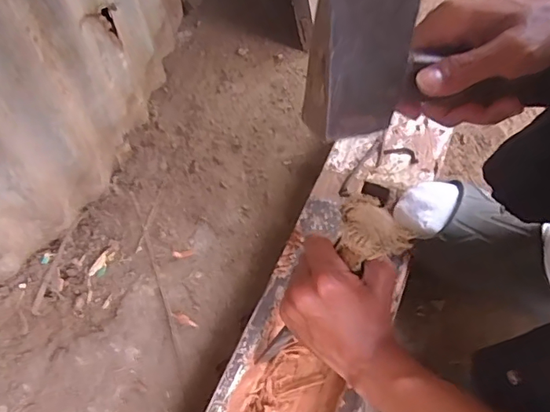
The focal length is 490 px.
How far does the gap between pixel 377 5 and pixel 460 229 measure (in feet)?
1.068

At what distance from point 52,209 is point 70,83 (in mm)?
165

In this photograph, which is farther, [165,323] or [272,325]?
[165,323]

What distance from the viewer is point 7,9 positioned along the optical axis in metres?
0.475

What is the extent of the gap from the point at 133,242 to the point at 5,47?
0.273 metres

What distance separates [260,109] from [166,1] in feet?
0.796

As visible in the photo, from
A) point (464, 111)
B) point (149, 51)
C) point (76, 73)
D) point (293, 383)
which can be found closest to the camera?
point (464, 111)

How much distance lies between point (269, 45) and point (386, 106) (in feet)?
1.903

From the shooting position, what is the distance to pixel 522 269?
525mm

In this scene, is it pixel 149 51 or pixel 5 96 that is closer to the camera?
pixel 5 96

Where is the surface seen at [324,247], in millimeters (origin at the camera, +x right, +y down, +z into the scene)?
(41, 34, 401)

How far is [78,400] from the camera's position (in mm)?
517

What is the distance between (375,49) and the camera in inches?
11.16

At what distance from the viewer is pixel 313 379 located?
0.486 meters

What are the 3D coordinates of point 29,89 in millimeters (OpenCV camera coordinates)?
(-266, -127, 530)

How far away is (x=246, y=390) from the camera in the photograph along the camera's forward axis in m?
0.476

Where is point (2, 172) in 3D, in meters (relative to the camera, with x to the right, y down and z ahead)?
(-0.301, -0.037, 0.540)

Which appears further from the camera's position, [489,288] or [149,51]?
[149,51]

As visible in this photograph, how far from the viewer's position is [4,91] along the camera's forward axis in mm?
504

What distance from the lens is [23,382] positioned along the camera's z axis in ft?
1.757

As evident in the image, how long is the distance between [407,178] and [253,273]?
225 millimetres

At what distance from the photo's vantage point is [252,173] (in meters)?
0.689

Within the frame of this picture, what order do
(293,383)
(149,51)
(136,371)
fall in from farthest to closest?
(149,51)
(136,371)
(293,383)
